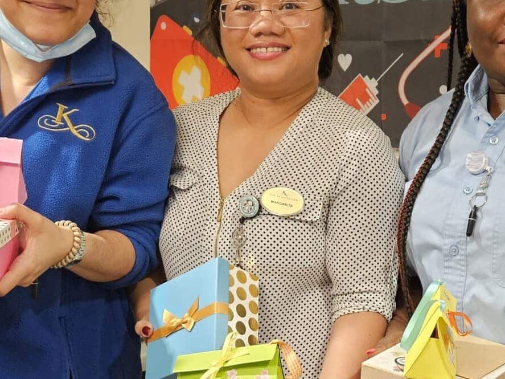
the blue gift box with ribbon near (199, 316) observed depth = 1.118 meters
